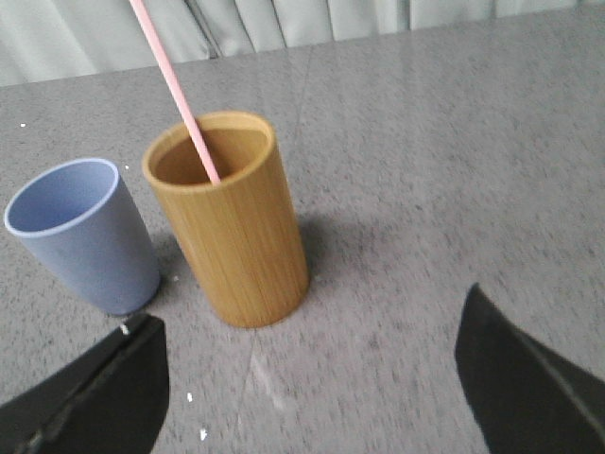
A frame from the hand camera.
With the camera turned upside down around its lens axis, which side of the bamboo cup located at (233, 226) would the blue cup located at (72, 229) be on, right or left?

right

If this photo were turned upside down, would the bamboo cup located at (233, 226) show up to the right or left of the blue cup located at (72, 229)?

left

